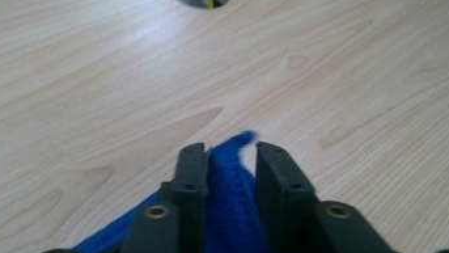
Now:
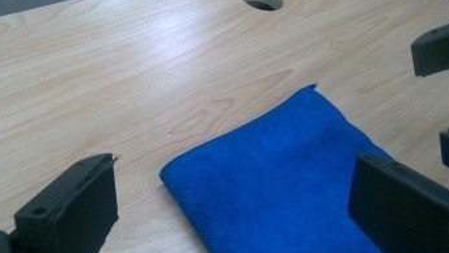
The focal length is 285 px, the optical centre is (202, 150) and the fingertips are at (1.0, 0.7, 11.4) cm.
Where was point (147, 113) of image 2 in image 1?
out of view
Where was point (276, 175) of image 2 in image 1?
out of view
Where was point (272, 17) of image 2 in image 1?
[209, 20]
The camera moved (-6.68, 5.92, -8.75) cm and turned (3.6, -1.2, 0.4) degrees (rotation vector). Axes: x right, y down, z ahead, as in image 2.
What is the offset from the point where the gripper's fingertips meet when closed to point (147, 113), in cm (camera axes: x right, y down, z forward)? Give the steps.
Same point in image 1: out of view, so can't triangulate
Depth by eye ~ 21.2 cm
Right of the camera = (x - centre x) * depth / focal length = (147 - 202) * 21.2 / 285 = -4.1 cm
Down from the camera = (y - centre y) * depth / focal length = (113 - 150) * 21.2 / 285 = -2.8 cm
Offset = (right, down, depth) - fingertips = (-4.1, -2.8, 21.2) - (1.0, 0.7, 11.4) = (-5.1, -3.5, 9.8) cm
Would the fingertips close on that exact spot? no
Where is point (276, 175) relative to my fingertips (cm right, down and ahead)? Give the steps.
Same point in image 1: out of view, so can't triangulate
Depth by eye ~ 19.2 cm
Right of the camera = (x - centre x) * depth / focal length = (276 - 202) * 19.2 / 285 = 5.0 cm
Down from the camera = (y - centre y) * depth / focal length = (175 - 150) * 19.2 / 285 = 1.7 cm
Offset = (right, down, depth) - fingertips = (5.0, 1.7, 19.2) - (1.0, 0.7, 11.4) = (4.0, 1.0, 7.8) cm
Would the fingertips close on that exact spot? no
